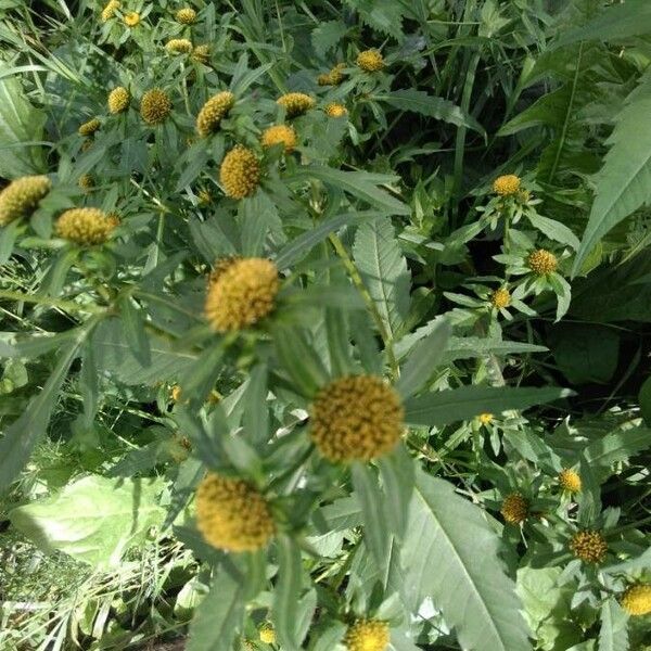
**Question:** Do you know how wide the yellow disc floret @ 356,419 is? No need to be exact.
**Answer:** about 0.02 meters

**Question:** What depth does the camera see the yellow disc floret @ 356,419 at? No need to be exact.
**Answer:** about 0.18 meters

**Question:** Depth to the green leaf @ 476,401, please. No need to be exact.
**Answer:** about 0.20 meters

